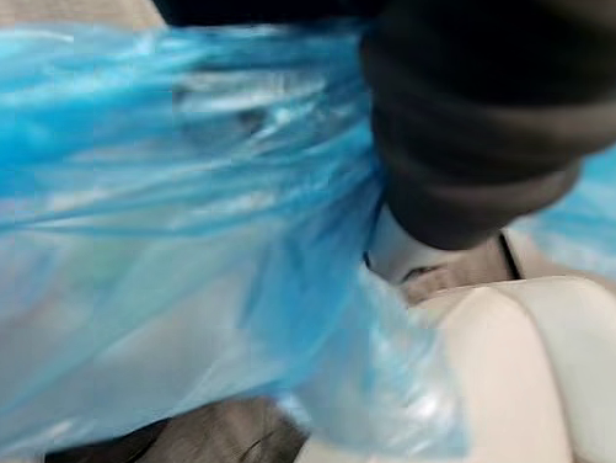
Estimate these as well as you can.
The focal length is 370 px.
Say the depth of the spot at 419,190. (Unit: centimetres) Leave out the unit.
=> 6.4
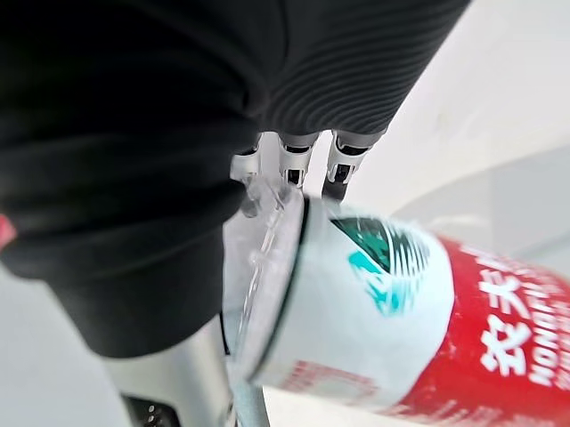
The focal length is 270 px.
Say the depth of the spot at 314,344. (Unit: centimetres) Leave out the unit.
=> 7.8
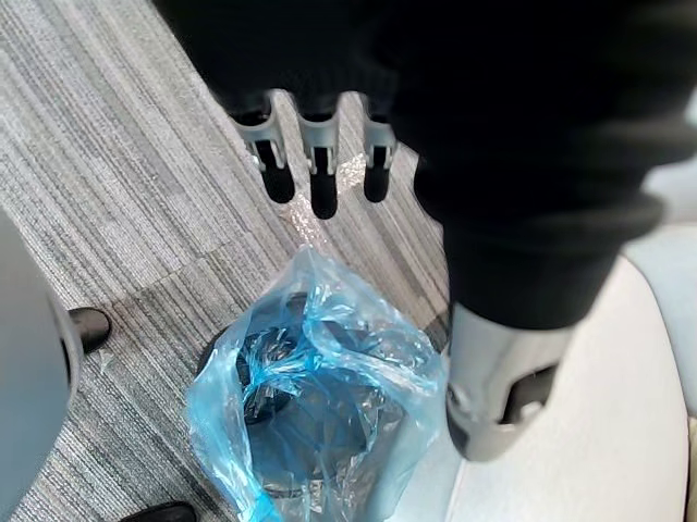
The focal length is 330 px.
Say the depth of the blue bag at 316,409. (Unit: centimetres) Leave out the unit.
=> 50.7
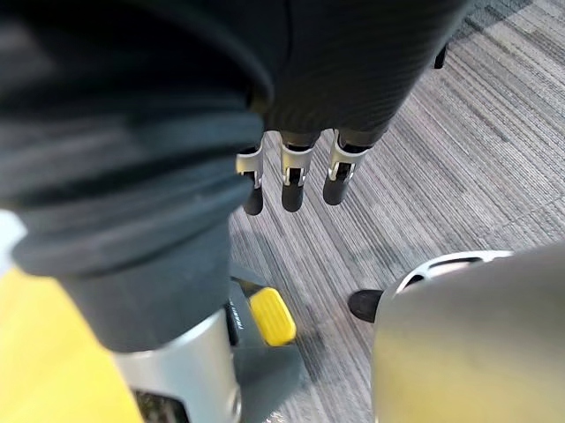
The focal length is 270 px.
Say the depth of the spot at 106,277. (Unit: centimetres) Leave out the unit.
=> 5.0
